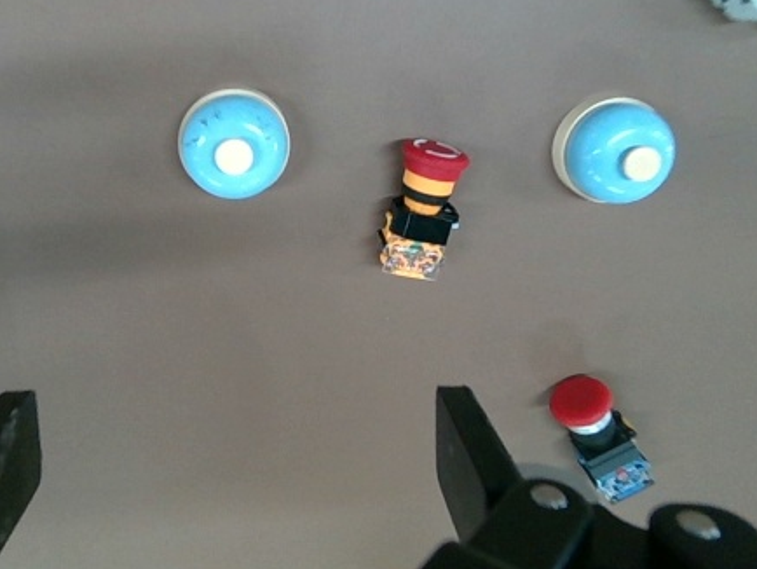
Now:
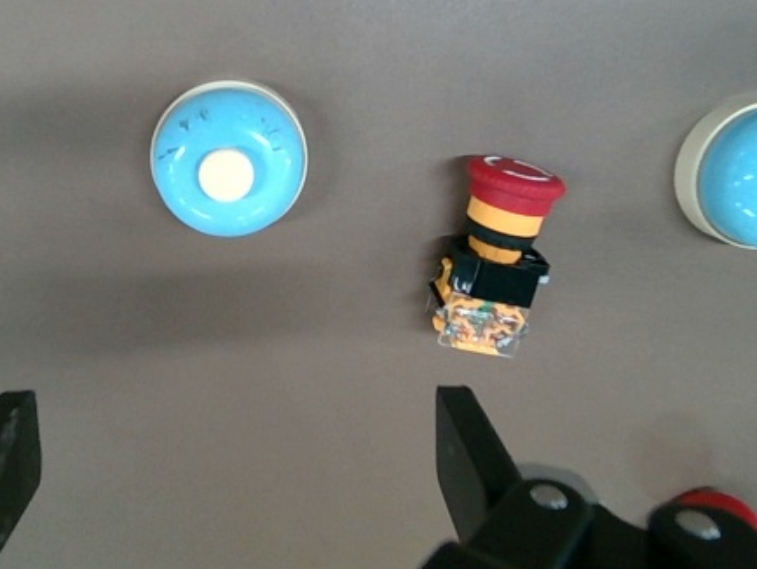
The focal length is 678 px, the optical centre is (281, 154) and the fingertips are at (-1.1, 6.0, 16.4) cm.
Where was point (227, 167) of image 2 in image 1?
[234, 151]
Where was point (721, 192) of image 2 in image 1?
[579, 163]
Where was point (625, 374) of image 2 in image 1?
[517, 292]
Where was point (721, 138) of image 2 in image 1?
[580, 124]
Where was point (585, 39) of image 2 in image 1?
[486, 55]
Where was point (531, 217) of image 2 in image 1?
[446, 182]
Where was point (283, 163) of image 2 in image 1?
[272, 147]
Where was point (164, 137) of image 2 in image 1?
[189, 130]
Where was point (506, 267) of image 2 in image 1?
[429, 218]
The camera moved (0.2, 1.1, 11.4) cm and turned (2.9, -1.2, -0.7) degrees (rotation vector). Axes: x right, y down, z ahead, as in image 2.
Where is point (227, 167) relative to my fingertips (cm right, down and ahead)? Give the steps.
Match in image 1: (234, 151)
Lens distortion: small
Without the rotation = (234, 151) rotated by (-2.9, 1.2, 0.7) degrees = (248, 185)
Parallax in x = 248 − 227 = 21 px
Pixels from centre = 248 − 281 = -33 px
Depth = (focal length × move right − pixels from centre × move ahead) ÷ parallax = (678 × 0.2 − (-33) × 11.4) ÷ 21 = (135.6 − (-376.2)) ÷ 21 = 511.8 ÷ 21 = 24.4 cm
Right of the camera = (x − centre x) × depth ÷ focal length = (227 − 281) × 24.4 ÷ 678 = -1.9 cm
Down from the camera = (y − centre y) × depth ÷ focal length = (167 − 154) × 24.4 ÷ 678 = 0.5 cm
Offset = (right, down, depth) − fingertips = (-1.9, 0.5, 24.4) − (-1.1, 6.0, 16.4) = (-0.8, -5.5, 8.0) cm
Is that point where the fingertips would close? no
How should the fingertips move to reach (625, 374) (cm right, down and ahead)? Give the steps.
Match in image 1: (517, 292)
Lens distortion: small
Without the rotation = (517, 292) rotated by (-2.9, 1.2, 0.7) degrees = (534, 332)
Parallax in x = 534 − 625 = -91 px
Pixels from centre = 534 − 281 = 253 px
Depth = (focal length × move right − pixels from centre × move ahead) ÷ parallax = (678 × 0.2 − 253 × 11.4) ÷ (-91) = (135.6 − 2884.2) ÷ (-91) = -2748.6 ÷ (-91) = 30.2 cm
Right of the camera ≈ 15.6 cm
Down from the camera ≈ 9.9 cm
Offset = (right, down, depth) − fingertips = (15.6, 9.9, 30.2) − (-1.1, 6.0, 16.4) = (16.7, 3.9, 13.8) cm
Is that point where the fingertips would close? no
